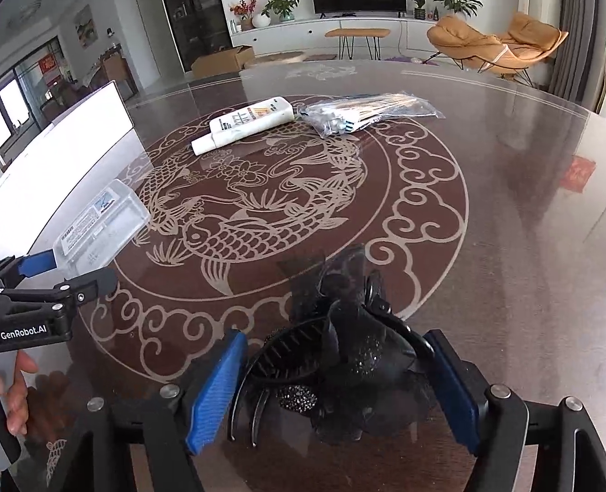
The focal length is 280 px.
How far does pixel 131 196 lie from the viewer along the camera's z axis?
0.185 meters

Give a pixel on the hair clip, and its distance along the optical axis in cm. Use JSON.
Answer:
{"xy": [340, 358], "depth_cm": 9.7}

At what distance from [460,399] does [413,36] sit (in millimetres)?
2810

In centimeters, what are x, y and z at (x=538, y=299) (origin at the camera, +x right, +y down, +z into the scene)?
(12.6, 2.8, 11.0)

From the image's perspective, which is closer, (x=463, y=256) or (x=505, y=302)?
(x=505, y=302)

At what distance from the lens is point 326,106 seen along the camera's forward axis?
8.66 inches

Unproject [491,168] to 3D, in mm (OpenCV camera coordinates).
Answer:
(148, -64, 180)

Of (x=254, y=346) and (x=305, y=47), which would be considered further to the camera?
(x=305, y=47)

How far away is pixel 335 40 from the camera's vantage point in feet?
7.113

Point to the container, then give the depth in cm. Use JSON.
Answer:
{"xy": [101, 230], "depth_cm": 17.3}

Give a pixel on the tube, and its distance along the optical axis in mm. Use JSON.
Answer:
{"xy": [244, 123], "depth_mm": 250}

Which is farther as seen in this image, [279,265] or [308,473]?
[279,265]

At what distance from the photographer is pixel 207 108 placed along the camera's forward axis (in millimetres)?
352

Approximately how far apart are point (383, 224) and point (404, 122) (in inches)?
5.45

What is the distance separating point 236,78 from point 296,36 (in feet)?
8.424

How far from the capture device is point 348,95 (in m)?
0.295

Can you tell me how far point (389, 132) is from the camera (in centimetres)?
22.7

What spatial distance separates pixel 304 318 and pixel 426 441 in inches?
3.16

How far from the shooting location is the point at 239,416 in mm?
106

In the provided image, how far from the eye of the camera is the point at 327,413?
9.6 cm
